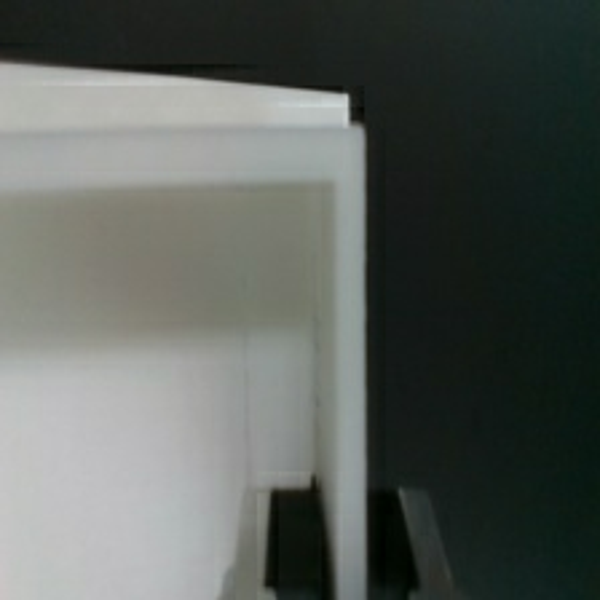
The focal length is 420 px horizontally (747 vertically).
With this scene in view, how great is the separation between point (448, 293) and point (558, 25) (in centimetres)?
9.8

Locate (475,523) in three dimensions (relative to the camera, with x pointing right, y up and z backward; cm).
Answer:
(8.8, -6.6, -21.9)

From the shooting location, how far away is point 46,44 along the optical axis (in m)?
0.162

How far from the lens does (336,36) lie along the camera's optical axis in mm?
189

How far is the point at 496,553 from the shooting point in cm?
22.3

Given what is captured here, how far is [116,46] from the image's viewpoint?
16.8 cm

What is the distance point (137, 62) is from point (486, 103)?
0.161 meters

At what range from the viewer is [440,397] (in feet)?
0.692

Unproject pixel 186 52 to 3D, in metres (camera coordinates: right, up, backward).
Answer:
(-0.049, 0.056, -0.174)

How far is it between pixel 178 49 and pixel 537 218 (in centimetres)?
18.1

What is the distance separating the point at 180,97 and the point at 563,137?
0.634ft

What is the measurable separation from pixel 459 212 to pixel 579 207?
7.3 cm

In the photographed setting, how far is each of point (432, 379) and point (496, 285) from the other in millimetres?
44

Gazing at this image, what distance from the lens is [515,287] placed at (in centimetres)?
21.8

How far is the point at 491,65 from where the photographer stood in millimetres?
209

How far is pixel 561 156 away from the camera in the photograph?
222mm

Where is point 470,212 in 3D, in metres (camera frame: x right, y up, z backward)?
(0.082, 0.023, -0.210)

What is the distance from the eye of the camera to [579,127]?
0.224m
